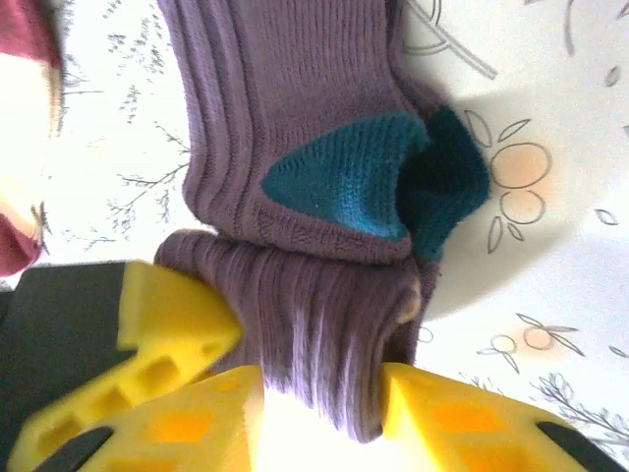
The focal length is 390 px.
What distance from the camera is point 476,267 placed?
0.105m

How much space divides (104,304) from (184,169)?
0.069 metres

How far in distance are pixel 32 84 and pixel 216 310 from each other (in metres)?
0.142

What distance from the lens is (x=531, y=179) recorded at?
9.1cm

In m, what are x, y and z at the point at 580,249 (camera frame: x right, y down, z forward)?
(0.062, 0.003, 0.090)

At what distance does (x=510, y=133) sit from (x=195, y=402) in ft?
0.296

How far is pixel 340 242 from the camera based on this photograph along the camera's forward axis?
3.95 inches

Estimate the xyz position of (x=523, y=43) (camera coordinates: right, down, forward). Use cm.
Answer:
(4.5, -4.2, 8.3)

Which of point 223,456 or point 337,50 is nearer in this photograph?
point 223,456

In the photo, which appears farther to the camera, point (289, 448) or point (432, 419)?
point (289, 448)

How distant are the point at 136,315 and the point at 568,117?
0.366ft

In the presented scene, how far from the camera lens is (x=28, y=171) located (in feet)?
0.725

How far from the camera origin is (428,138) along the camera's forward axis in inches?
3.52

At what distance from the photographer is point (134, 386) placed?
0.098m

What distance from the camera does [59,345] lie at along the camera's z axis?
8.8 centimetres

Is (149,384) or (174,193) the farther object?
(174,193)

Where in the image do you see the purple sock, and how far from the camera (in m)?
(295, 147), 0.109 m

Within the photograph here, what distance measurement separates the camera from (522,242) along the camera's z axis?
96 mm
